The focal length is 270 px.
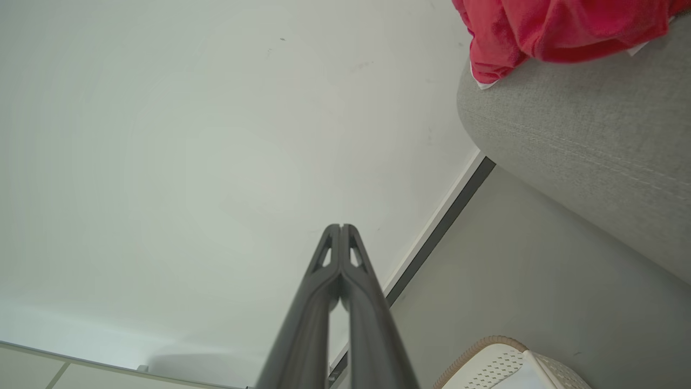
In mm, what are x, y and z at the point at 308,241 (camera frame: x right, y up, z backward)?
(-101, -73, -745)

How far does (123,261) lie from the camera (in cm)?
73.5

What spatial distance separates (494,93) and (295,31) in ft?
1.36

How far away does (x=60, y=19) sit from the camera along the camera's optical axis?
46.0cm

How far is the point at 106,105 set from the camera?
0.54 m

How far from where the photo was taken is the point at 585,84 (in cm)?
18.0

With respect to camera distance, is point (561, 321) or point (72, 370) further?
point (72, 370)

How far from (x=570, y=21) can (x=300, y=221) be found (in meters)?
0.64

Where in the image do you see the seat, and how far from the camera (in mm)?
[583, 135], 185 mm

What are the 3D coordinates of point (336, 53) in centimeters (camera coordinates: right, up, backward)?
(-1.5, 33.2, -53.3)

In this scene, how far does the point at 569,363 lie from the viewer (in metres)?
0.41

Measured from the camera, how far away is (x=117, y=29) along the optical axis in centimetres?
48.0

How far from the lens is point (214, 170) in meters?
0.63

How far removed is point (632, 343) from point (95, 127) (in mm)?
1052

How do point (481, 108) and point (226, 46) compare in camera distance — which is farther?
point (226, 46)

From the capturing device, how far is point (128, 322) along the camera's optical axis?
33.40 inches

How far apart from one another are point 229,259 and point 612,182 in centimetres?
79.1

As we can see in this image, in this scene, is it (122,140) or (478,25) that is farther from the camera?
(122,140)
